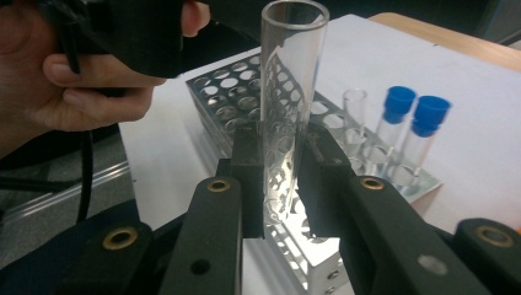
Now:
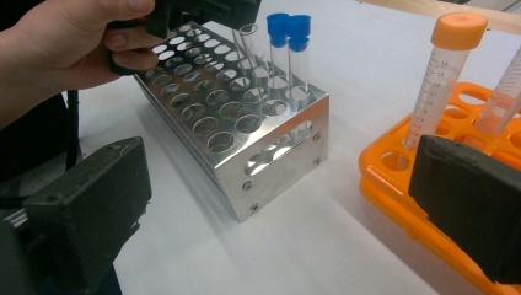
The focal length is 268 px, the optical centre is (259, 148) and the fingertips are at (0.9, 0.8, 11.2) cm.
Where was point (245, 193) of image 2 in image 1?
[328, 282]
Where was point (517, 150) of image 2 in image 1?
out of view
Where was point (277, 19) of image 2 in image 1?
[400, 94]
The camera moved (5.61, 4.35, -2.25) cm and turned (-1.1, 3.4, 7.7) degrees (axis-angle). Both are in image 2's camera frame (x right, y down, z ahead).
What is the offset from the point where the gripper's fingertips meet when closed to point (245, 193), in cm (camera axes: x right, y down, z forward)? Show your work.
In image 1: (328, 282)
Lens distortion: small
With the camera's turn undone = (328, 282) rotated by (1.1, -3.4, -7.7) degrees = (327, 265)
Shift in x = 327 - 245 = 82 px
Pixels from centre = 327 - 259 = 68 px
Depth = (focal length · move right - pixels from centre · move ahead) / shift = (268 · 5.61 - 68 · (-2.25)) / 82 = (1503.48 - (-153)) / 82 = 1656.48 / 82 = 20.2 cm
Right of the camera = (x - centre x) · depth / focal length = (245 - 259) · 20.2 / 268 = -1.1 cm
Down from the camera = (y - centre y) · depth / focal length = (193 - 148) · 20.2 / 268 = 3.4 cm
Offset = (right, down, depth) - fingertips = (-1.1, 3.4, 20.2) - (0.9, 0.8, 11.2) = (-2.0, 2.6, 9.0) cm
Would the fingertips close on that exact spot? no
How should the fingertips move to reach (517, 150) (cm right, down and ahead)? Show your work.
In image 1: out of view, so can't triangulate
Depth by eye ≈ 16.4 cm
Right of the camera ≈ 16.0 cm
Down from the camera ≈ 0.1 cm
Offset = (right, down, depth) - fingertips = (16.0, 0.1, 16.4) - (0.9, 0.8, 11.2) = (15.1, -0.7, 5.2) cm
Would the fingertips close on that exact spot? no
